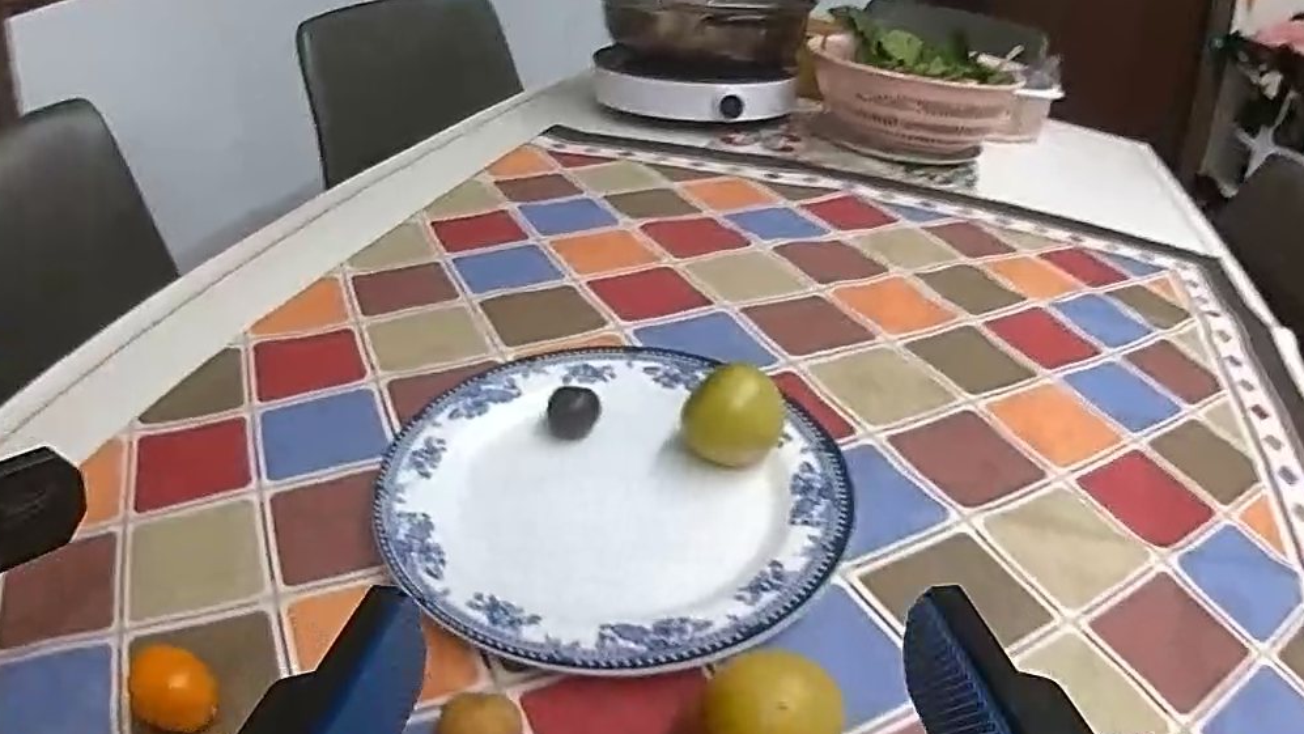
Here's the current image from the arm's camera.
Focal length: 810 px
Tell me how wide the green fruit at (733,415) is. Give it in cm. 4.9 centimetres
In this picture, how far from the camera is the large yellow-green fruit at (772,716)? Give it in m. 0.231 metres
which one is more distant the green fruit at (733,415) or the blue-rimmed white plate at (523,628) the green fruit
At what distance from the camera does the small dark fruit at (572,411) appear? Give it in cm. 39.7 centimetres
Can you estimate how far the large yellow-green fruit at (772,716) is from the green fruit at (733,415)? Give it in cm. 16.4 centimetres
